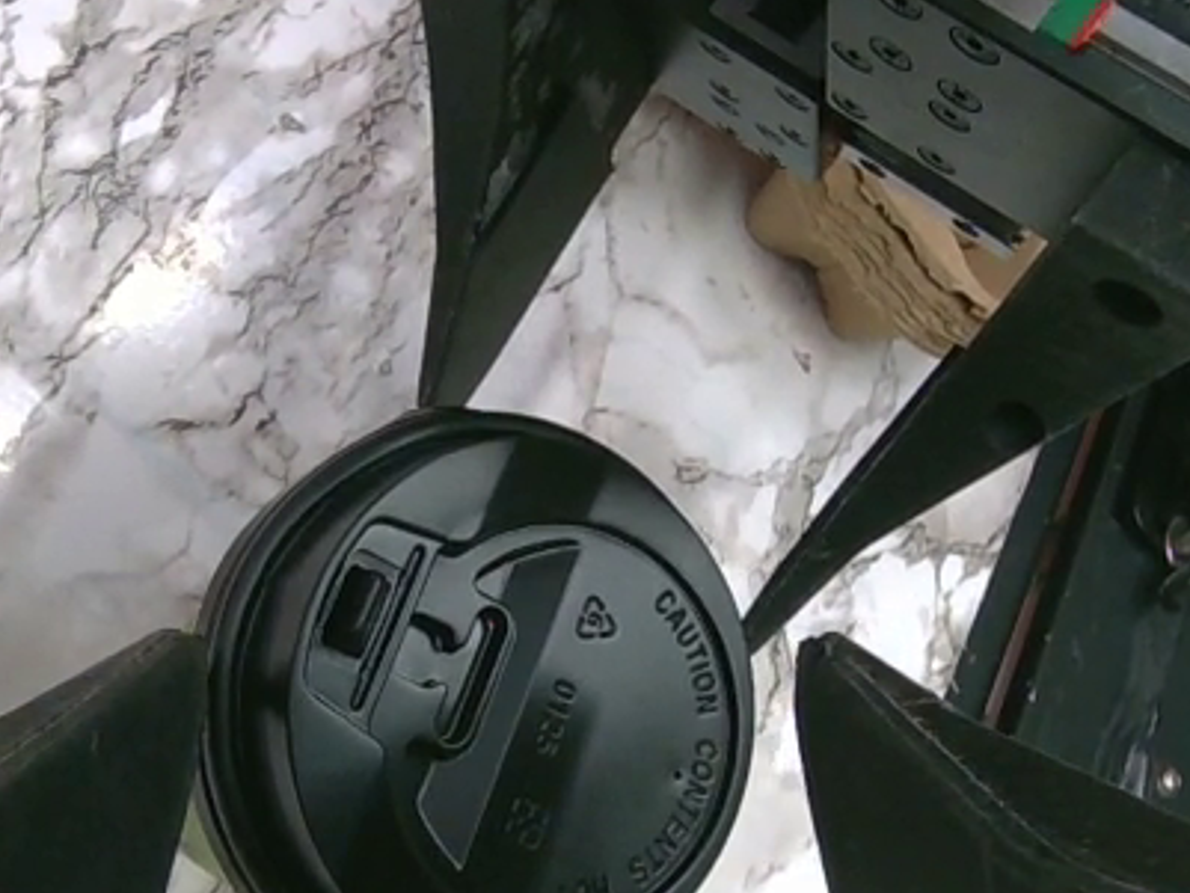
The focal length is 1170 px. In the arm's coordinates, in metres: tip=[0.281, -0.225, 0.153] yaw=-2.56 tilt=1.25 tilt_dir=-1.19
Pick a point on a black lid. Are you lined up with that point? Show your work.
Black lid: pixel (473, 766)
Going straight down, the gripper lands at: (443, 679)
Error right in the picture: about 0.005 m
Error up in the picture: about -0.011 m
Picture right, in the arm's axes = (cos(yaw), sin(yaw)) = (cos(-2.56), sin(-2.56)) = (-0.836, -0.549)
Picture up, in the arm's axes = (-sin(yaw), cos(yaw)) = (0.549, -0.836)
Move = error right * picture right + error up * picture up = 0.005 * (-0.836, -0.549) + (-0.011) * (0.549, -0.836) = (-0.010, 0.006) m
Target = tip + move = (0.281, -0.225) + (-0.010, 0.006) = (0.271, -0.219) m
Length of the move = sqrt((-0.010)^2 + 0.006^2) = 0.012 m
Lined up (within 0.02 m)? 0.012 < 0.02, so yes
